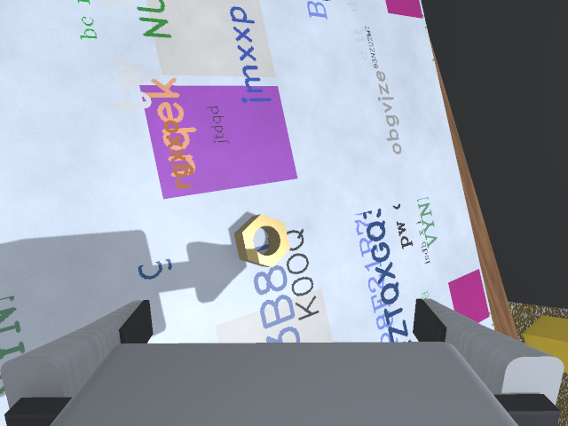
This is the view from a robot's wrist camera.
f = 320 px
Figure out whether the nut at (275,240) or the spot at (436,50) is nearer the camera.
the nut at (275,240)
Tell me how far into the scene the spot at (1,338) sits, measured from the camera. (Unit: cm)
16.4 cm
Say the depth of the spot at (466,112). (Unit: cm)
58.2 cm
